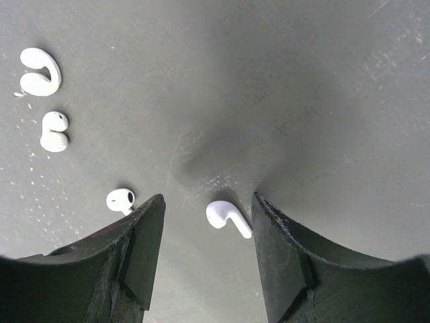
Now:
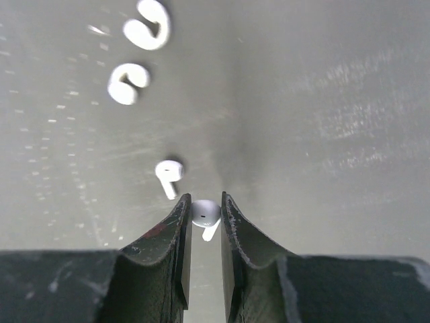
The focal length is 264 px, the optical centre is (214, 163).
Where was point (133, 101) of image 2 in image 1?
[63, 146]
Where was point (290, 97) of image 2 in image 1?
[183, 83]
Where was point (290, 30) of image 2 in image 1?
[147, 12]
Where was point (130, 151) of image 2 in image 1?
[90, 190]
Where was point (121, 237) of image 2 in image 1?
hidden
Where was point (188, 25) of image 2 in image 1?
[70, 56]
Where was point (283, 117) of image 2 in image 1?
[188, 107]
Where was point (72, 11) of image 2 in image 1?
out of view
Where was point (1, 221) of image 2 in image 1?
hidden
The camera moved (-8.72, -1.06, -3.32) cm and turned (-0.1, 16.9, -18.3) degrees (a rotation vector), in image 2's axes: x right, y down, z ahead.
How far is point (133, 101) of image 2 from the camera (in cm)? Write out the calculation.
Same point in image 1: (63, 146)
Lens distortion: small
Without the rotation = (63, 146) rotated by (0.1, -16.9, 18.3) degrees = (-46, 68)
Parallax in x = -46 - 133 = -179 px
Pixels from centre = -46 - 214 = -260 px
Depth = (focal length × move right - pixels from centre × move ahead) / parallax = (264 × (-8.72) - (-260) × (-3.32)) / (-179) = (-2302.08 - 863.2) / (-179) = -3165.28 / (-179) = 17.7 cm
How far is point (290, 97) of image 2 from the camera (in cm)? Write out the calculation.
Same point in image 1: (183, 83)
Lens distortion: small
Without the rotation = (183, 83) rotated by (0.1, -16.9, 18.3) degrees = (130, 58)
Parallax in x = 130 - 290 = -160 px
Pixels from centre = 130 - 214 = -84 px
Depth = (focal length × move right - pixels from centre × move ahead) / parallax = (264 × (-8.72) - (-84) × (-3.32)) / (-160) = (-2302.08 - 278.88) / (-160) = -2580.96 / (-160) = 16.1 cm
